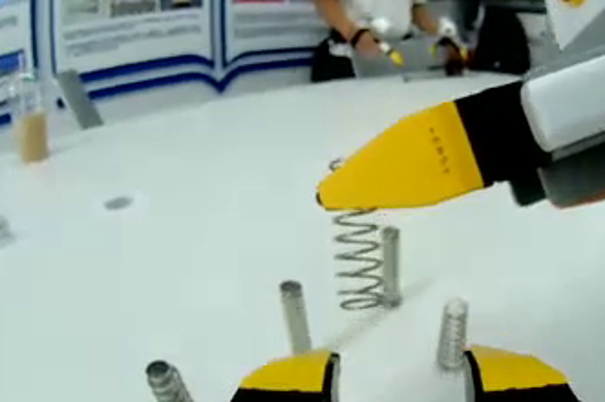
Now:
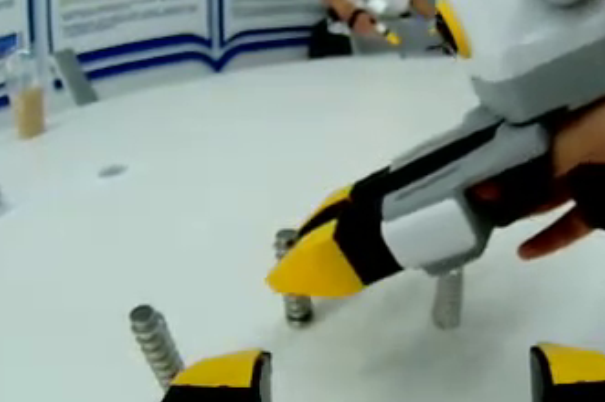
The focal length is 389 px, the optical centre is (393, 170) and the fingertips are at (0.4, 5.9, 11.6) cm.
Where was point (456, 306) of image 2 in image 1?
[460, 348]
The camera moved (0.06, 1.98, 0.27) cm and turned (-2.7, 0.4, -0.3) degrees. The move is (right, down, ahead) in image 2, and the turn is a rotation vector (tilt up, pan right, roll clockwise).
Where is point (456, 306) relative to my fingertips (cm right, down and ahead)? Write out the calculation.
Match in image 1: (460, 348)
Lens distortion: too large to triangulate
Estimated depth ≈ 20.9 cm
Right of the camera ≈ 3.6 cm
Down from the camera ≈ 7.7 cm
From the fingertips = (right, down, depth) − fingertips = (3.6, 7.7, 20.9) − (0.4, 5.9, 11.6) = (3.2, 1.8, 9.3) cm
Is that point where the fingertips would close? no
